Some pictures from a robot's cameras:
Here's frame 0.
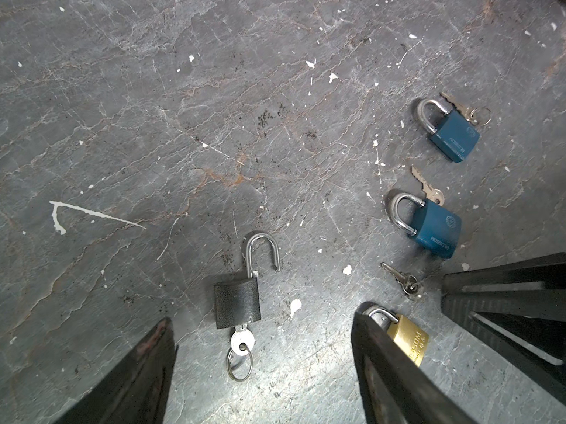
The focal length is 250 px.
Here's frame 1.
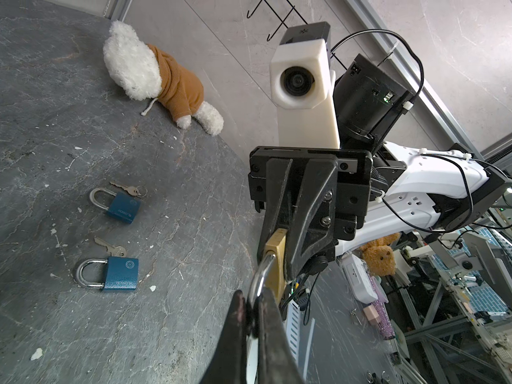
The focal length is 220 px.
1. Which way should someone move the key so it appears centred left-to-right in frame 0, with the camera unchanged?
Left
